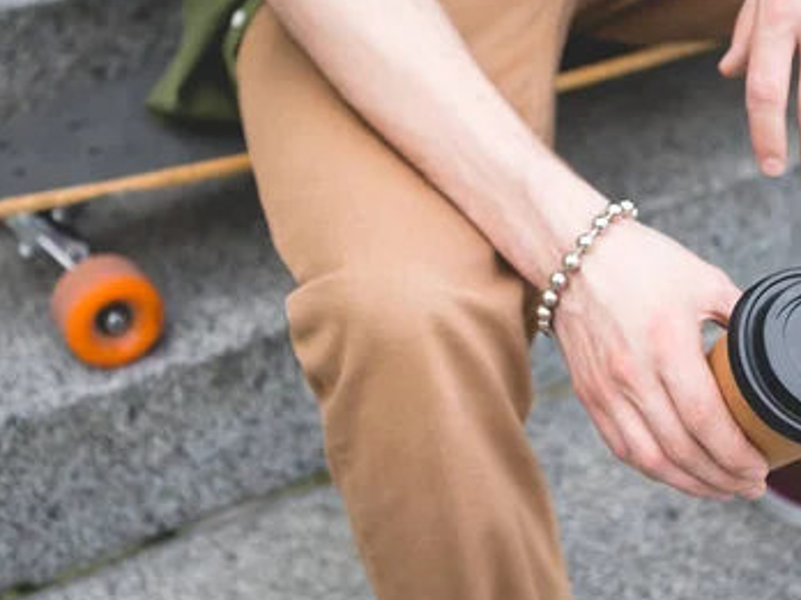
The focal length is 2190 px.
How long is the white beaded bracelet at (574,260)? Roughly is fine.
The object referred to as the white beaded bracelet at (574,260) is roughly 0.08 m long.
